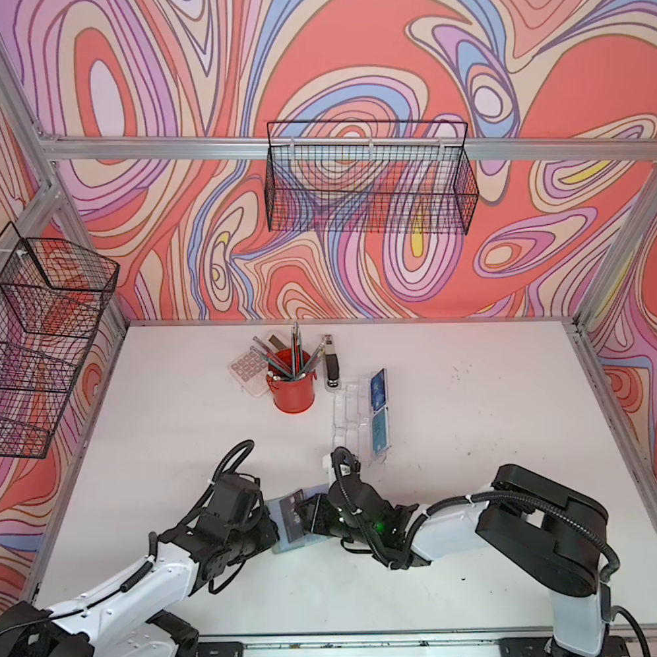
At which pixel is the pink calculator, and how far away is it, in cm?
(250, 367), 112.4 cm
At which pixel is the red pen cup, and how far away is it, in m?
(291, 375), 1.042 m
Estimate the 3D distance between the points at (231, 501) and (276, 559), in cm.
23.9
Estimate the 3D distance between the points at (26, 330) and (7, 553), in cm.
38.4
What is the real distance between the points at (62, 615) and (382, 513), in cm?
42.7
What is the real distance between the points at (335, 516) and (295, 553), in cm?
13.2
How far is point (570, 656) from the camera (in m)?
0.649
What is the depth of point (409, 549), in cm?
66.0
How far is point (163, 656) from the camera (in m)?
0.614
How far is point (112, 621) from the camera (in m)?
0.475
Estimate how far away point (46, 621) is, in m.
0.448
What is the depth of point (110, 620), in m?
0.473
